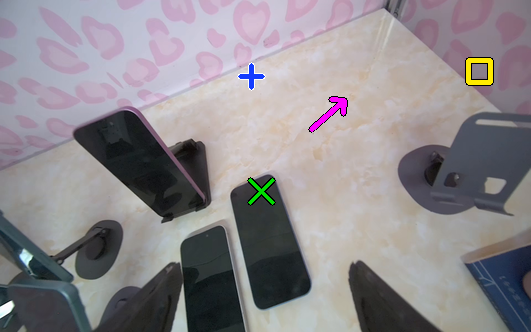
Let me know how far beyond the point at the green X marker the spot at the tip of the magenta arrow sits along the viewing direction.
With the point at the green X marker set to zero depth, the spot at the tip of the magenta arrow sits at 4.3 cm.
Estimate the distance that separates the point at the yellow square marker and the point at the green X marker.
The segment joining the point at the yellow square marker and the point at the green X marker has a length of 40.5 cm.
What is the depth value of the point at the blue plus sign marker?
Looking through the camera, the point at the blue plus sign marker is about 38.4 cm away.
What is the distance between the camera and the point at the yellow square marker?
Relative to the camera, the point at the yellow square marker sits at a depth of 30.7 cm.
